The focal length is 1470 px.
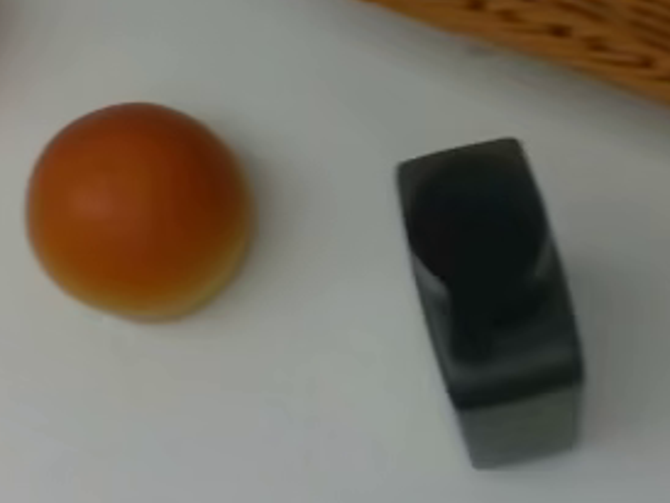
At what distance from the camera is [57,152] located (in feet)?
1.458

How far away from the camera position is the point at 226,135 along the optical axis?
490 mm

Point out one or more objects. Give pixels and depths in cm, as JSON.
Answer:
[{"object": "dark bottle", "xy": [490, 303], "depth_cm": 33.0}]

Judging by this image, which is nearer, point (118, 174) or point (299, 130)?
point (118, 174)

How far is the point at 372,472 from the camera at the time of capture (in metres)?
0.448

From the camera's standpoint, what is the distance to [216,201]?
443 mm

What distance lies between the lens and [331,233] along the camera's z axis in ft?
1.557

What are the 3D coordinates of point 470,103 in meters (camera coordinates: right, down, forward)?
(0.045, -0.049, 0.484)

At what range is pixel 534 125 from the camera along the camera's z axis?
1.571 ft

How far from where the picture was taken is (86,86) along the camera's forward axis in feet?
1.646

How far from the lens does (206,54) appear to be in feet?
1.643

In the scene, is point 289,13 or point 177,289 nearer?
point 177,289

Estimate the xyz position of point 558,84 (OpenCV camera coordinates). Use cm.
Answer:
(7.4, -5.5, 48.3)

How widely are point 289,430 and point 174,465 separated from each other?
0.118 ft

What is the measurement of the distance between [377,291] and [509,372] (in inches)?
4.89

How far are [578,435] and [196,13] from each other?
0.193 meters

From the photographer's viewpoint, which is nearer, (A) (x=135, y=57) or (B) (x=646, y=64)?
(B) (x=646, y=64)

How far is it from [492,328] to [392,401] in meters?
0.119
